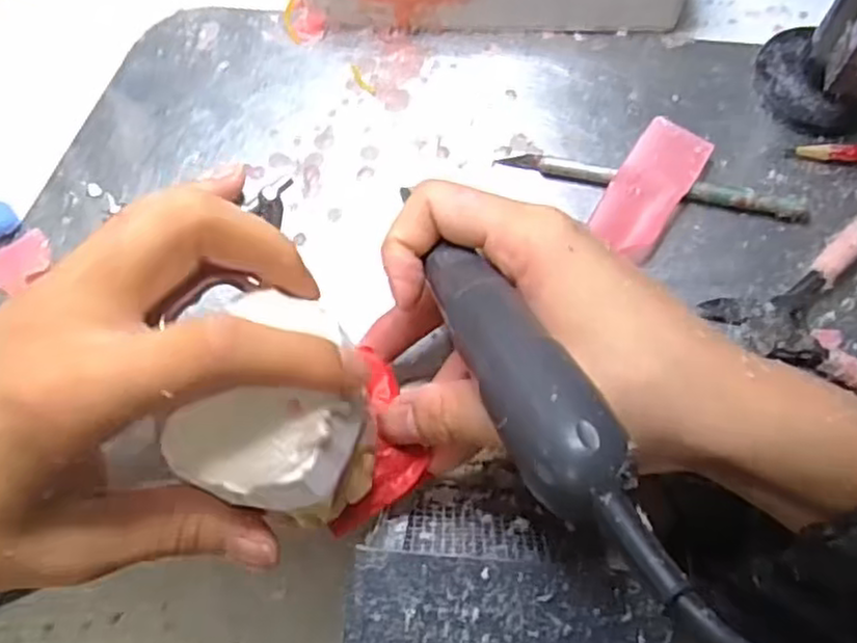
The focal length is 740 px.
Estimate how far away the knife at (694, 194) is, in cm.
33.3
